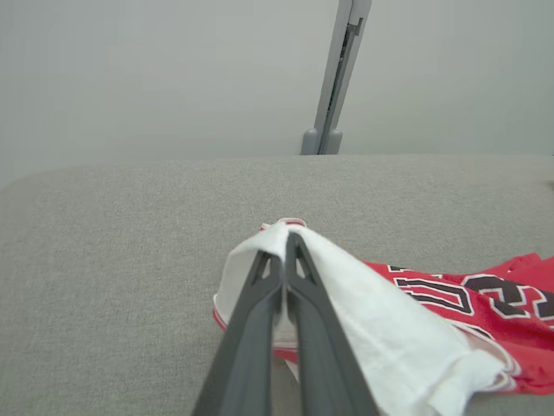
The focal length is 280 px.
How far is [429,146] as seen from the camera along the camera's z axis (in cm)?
89.1

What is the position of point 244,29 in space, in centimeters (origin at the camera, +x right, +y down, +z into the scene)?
(-6.7, -36.7, 57.4)

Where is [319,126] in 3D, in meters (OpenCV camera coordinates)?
(0.119, -0.224, 0.776)

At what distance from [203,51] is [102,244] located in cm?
46.8

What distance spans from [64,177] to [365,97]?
672 mm

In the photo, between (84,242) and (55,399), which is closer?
(55,399)

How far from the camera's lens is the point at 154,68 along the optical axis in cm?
60.5

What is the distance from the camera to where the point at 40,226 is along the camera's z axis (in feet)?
1.070

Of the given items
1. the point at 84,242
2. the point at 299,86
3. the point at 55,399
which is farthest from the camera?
the point at 299,86

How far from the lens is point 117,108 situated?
0.658m

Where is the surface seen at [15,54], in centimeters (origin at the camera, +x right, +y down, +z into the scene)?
(-51.0, -29.9, 54.0)

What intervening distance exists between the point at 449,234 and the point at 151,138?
27.14 inches

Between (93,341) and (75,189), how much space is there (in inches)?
8.74

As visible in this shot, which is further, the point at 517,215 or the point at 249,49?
the point at 249,49

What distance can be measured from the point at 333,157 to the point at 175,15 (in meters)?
0.413

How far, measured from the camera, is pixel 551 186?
46.3cm

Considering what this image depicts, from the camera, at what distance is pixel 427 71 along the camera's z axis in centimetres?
70.2

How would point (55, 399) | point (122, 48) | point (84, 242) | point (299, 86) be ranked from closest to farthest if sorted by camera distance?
point (55, 399), point (84, 242), point (122, 48), point (299, 86)

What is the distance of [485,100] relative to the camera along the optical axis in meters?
0.787

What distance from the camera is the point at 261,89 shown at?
67.4cm

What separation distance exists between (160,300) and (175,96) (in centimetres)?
53.8

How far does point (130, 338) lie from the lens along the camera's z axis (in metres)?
0.238

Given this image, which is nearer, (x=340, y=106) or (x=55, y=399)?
(x=55, y=399)
